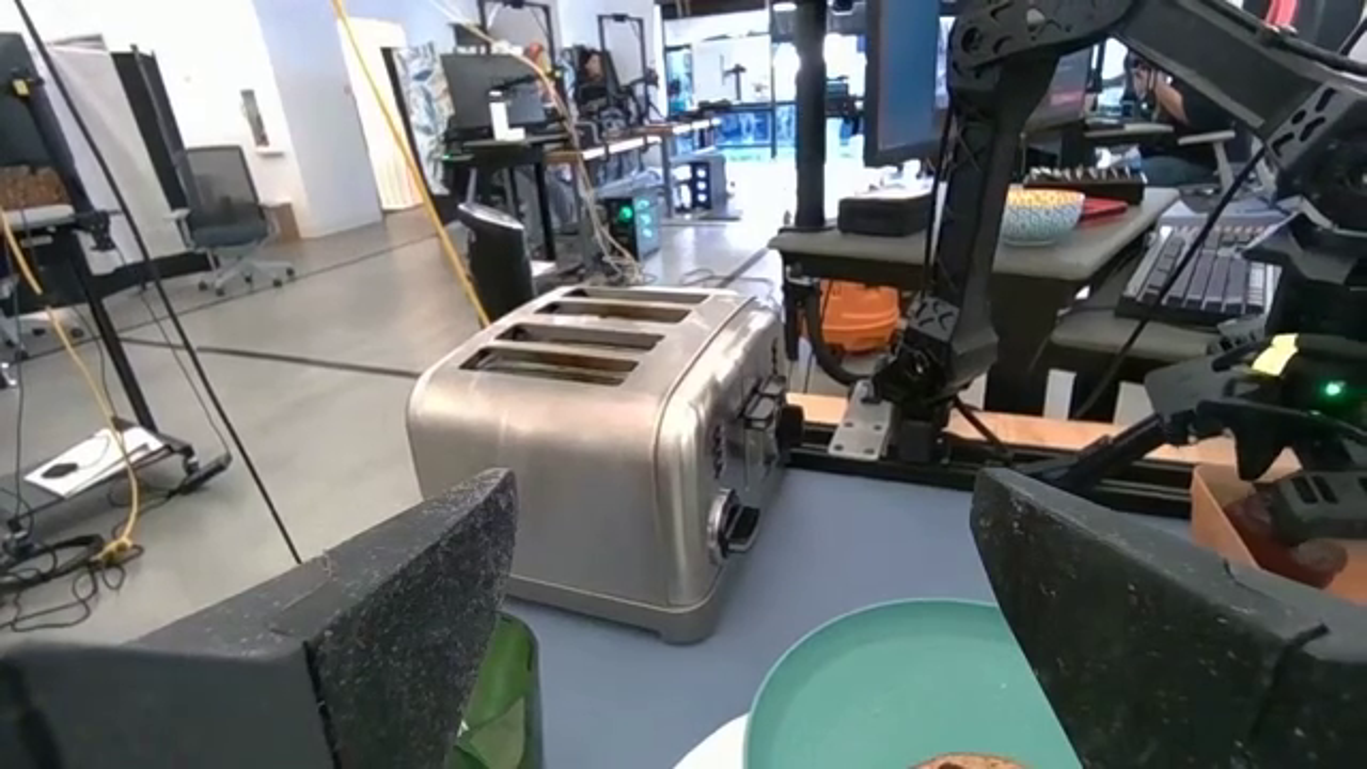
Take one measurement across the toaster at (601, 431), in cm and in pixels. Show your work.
True span ≈ 28.8 cm
Opposite edges: (551, 602), (643, 289)
Apparent span = √((643 − 551)² + (602 − 289)²) = 326 px
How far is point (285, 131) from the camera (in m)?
5.445
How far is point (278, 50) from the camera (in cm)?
525.0
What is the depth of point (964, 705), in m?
0.418
